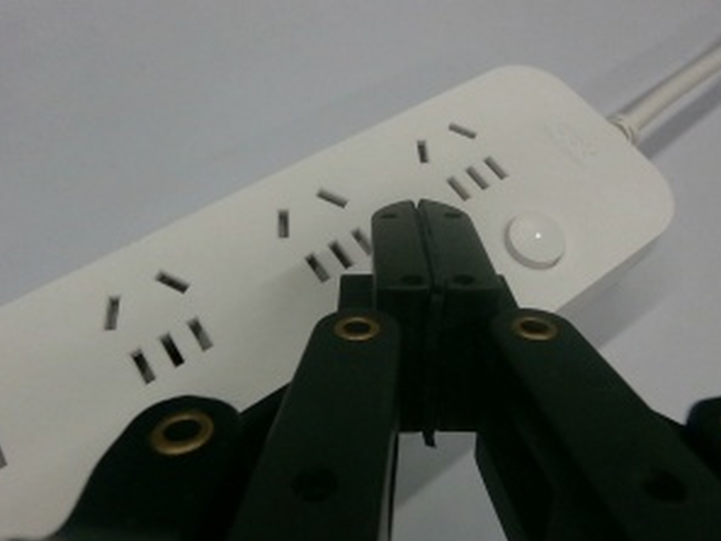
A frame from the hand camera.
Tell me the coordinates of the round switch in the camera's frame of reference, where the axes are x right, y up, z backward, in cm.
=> [3.9, 1.1, -13.1]
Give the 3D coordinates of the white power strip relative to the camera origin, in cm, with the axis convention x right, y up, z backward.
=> [-7.4, -2.6, -10.2]
